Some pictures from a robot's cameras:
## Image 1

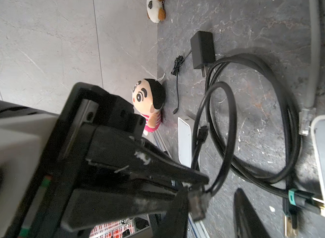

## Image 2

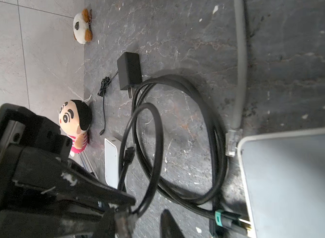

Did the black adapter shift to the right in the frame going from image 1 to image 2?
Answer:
no
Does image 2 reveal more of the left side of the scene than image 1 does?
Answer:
no
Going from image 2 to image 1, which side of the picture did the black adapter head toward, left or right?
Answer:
right
